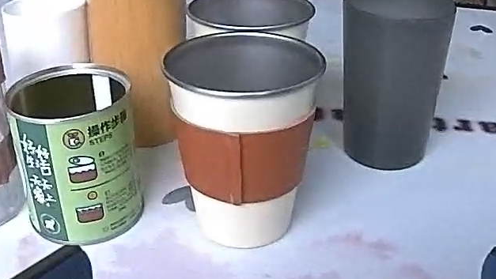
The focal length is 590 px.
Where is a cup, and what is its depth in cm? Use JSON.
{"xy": [263, 145], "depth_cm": 28.5}
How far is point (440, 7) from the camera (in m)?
0.386
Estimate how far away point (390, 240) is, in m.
0.336
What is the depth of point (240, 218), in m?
0.312
